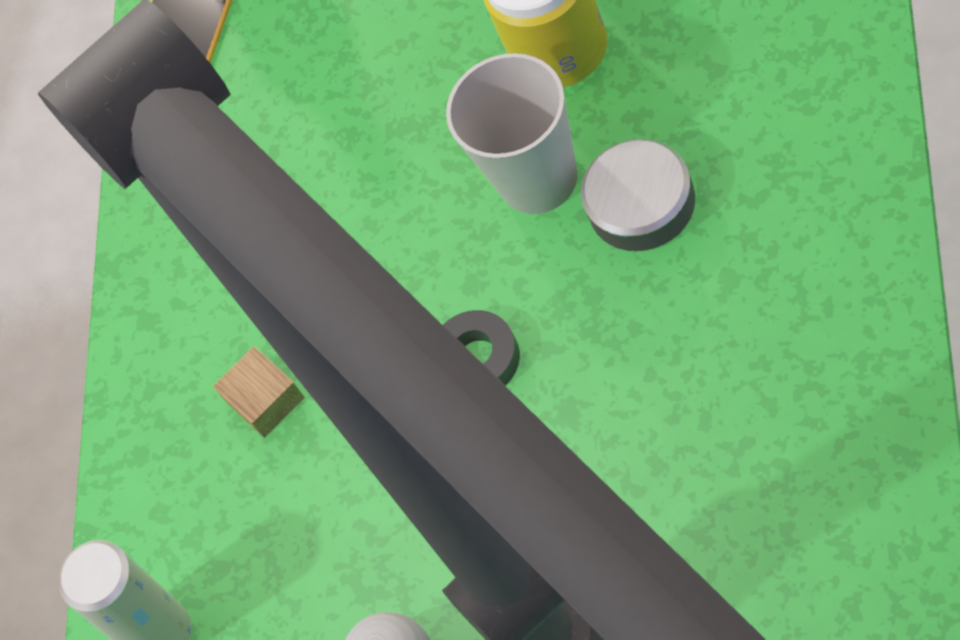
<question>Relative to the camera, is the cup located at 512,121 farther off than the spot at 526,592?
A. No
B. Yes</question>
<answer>B</answer>
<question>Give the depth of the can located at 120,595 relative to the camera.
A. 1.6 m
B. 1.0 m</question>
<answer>A</answer>
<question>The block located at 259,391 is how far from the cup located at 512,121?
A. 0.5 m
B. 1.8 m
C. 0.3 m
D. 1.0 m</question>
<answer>C</answer>
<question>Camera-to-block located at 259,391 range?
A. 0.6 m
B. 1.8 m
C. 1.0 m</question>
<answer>B</answer>
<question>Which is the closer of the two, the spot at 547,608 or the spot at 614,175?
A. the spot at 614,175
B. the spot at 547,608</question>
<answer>B</answer>
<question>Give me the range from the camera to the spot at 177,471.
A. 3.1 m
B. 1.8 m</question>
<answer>B</answer>
